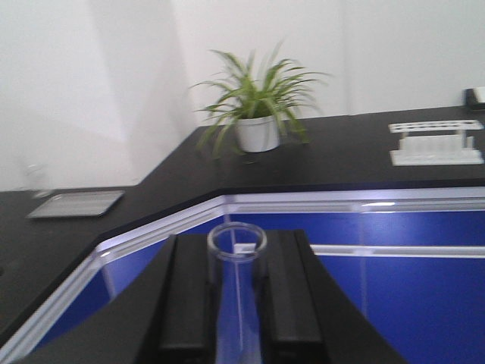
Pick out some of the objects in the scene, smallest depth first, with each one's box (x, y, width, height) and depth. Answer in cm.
- white dish rack: [389, 120, 94, 46]; 108.6 cm
- metal tray: [27, 190, 97, 28]; 111.2 cm
- potted green plant: [195, 46, 132, 111]; 130.1 cm

